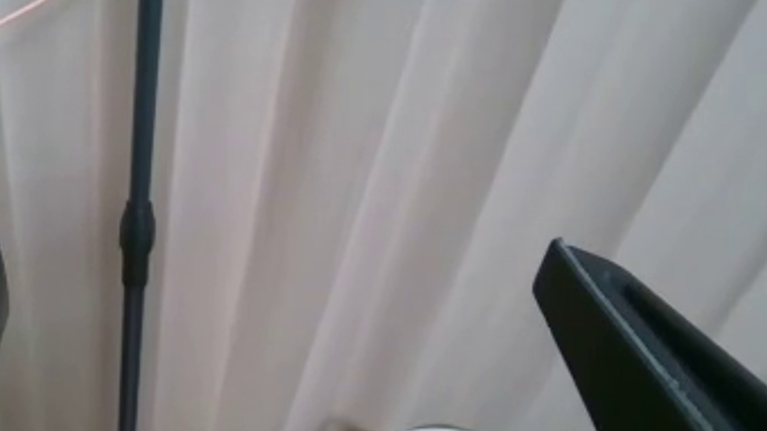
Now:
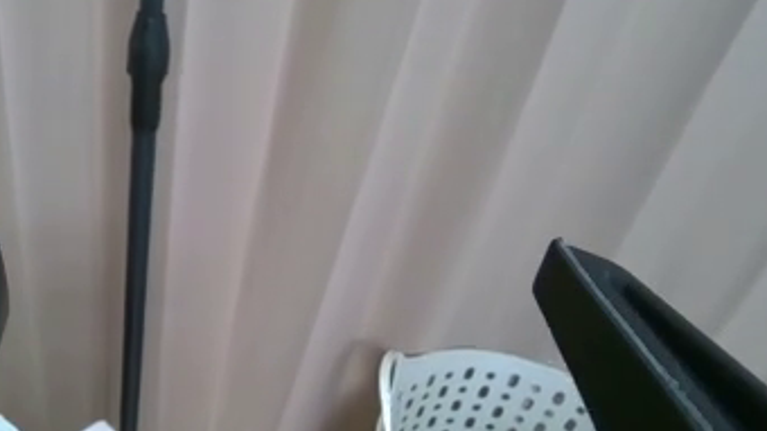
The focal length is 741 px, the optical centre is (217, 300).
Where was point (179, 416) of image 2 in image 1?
out of view
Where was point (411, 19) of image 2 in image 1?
[369, 172]
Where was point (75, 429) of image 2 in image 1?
out of view
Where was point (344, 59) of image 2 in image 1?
[312, 198]
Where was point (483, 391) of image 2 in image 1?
out of view
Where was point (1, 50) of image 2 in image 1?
[9, 194]
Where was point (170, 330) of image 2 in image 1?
[161, 415]
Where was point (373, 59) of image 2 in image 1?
[337, 200]
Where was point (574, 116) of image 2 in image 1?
[516, 245]
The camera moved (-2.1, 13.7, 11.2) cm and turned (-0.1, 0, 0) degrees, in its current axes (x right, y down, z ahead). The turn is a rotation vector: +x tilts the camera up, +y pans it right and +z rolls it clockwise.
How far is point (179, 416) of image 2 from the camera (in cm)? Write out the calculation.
Same point in image 1: out of view, so can't triangulate
Estimated depth ≈ 122.7 cm
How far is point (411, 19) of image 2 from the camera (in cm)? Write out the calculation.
Same point in image 1: (369, 172)
Lens distortion: small
Corrected for the turn = (369, 172) rotated by (0.1, 0, 0) degrees = (369, 171)
Parallax in y = 171 - 19 = 152 px
Pixels from centre = 171 - 300 = -129 px
Depth = (focal length * move down - pixels from centre * move ahead) / parallax = (741 * 13.7 - (-129) * 11.2) / 152 = (10151.7 - (-1444.8)) / 152 = 11596.5 / 152 = 76.3 cm
